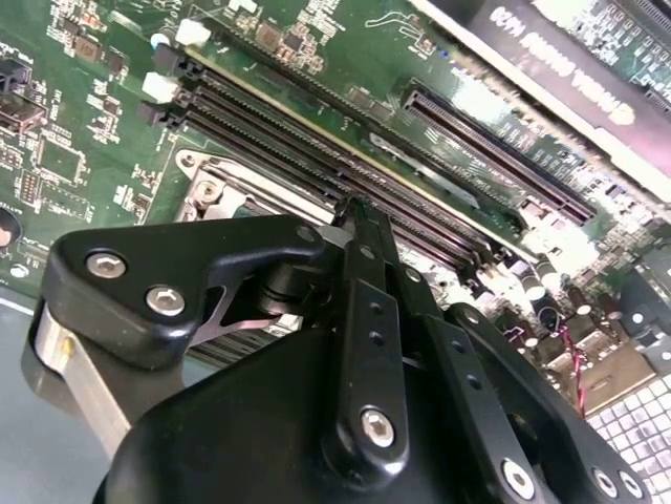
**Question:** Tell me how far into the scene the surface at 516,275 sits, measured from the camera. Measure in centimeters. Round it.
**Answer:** Approximately 19cm.

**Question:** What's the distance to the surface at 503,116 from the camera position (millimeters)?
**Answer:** Maybe 151mm.

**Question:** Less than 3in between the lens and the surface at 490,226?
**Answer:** No.

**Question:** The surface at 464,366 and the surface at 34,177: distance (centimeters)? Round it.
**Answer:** Roughly 19cm in a straight line.

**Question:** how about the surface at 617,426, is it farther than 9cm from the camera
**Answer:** Yes.

